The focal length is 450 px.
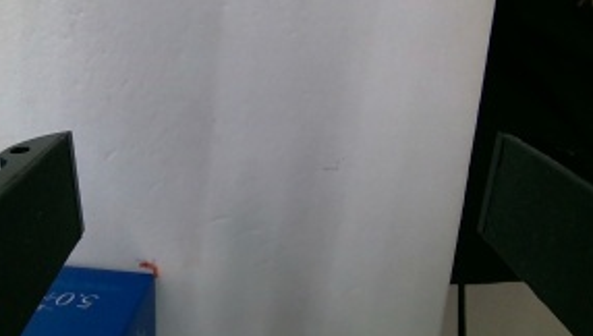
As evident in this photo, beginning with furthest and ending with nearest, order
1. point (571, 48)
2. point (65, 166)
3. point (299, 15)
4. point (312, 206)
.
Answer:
1. point (571, 48)
2. point (312, 206)
3. point (299, 15)
4. point (65, 166)

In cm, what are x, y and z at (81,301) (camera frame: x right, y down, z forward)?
(-9.4, 5.9, 19.0)

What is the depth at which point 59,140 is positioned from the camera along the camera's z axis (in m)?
0.087

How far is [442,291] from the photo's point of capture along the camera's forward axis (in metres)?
0.230

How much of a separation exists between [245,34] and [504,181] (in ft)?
0.419

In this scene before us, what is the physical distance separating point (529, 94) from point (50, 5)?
0.295m

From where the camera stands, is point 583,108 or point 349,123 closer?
point 349,123

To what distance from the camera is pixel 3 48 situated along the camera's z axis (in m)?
0.187

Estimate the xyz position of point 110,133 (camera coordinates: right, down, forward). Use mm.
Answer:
(-86, -16, 200)

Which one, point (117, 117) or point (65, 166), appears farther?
point (117, 117)

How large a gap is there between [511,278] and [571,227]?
11.81 inches

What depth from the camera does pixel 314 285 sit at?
0.738ft

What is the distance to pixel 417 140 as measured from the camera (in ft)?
0.685

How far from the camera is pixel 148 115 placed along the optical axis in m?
0.198

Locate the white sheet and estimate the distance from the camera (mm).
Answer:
[216, 100], 199 mm

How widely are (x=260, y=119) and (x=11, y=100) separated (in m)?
0.117

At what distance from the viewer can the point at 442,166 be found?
0.698ft

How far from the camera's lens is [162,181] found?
0.207 metres
